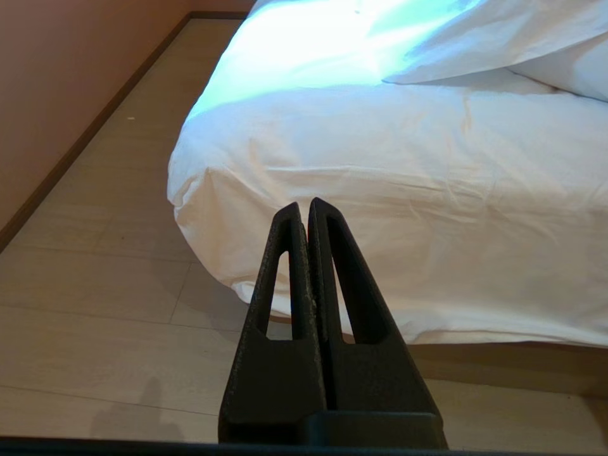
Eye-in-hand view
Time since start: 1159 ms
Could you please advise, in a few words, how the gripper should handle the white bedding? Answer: Pinch an edge and lift gently.
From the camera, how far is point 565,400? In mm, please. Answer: 873 millimetres
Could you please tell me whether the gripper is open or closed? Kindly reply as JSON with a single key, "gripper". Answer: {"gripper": "closed"}
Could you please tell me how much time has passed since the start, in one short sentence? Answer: 1159 ms have passed since the start.
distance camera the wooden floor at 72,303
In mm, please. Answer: 989 millimetres
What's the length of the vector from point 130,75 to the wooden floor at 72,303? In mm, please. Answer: 1193 millimetres
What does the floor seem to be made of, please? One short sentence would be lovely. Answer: The floor seems to be made of wood or wood-look laminate.
